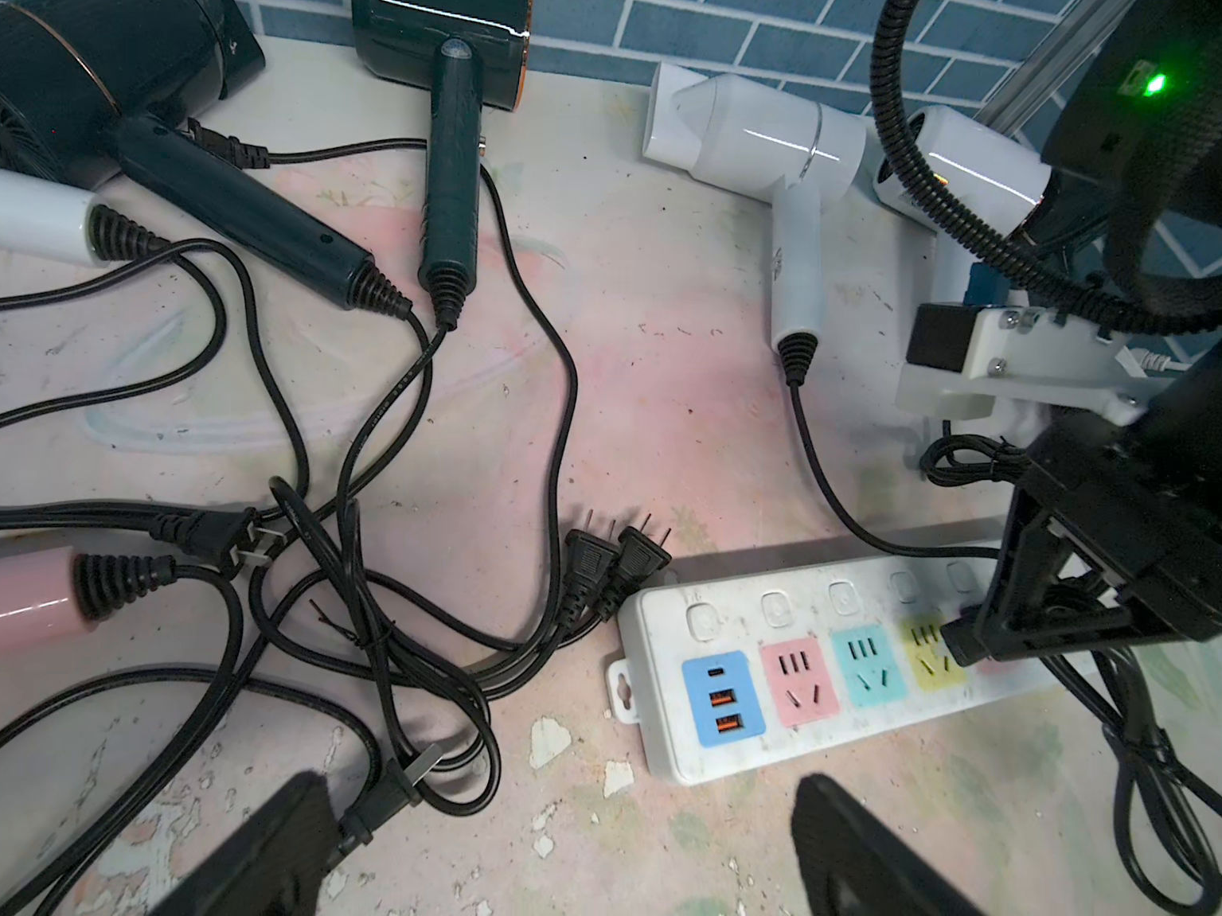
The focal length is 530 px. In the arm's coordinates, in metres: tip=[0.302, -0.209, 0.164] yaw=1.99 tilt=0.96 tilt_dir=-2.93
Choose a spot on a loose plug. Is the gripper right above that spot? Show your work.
Loose plug: at (395, 786)
Where the gripper would land: (467, 767)
Gap right in the image ~ -0.028 m
Gap up in the image ~ -0.005 m
Image right, in the arm's axes = (cos(yaw), sin(yaw)) = (cos(1.99), sin(1.99)) = (-0.407, 0.913)
Image up, in the arm's axes = (-sin(yaw), cos(yaw)) = (-0.913, -0.407)
Move = gap right * image right + gap up * image up = -0.028 * (-0.407, 0.913) + (-0.005) * (-0.913, -0.407) = (0.016, -0.024) m
Goal = tip + move = (0.302, -0.209) + (0.016, -0.024) = (0.318, -0.233) m
Length of the move = sqrt(0.016**2 + (-0.024)**2) = 0.029 m
Lined up (within 0.02 m)? 0.029 >= 0.02, so no
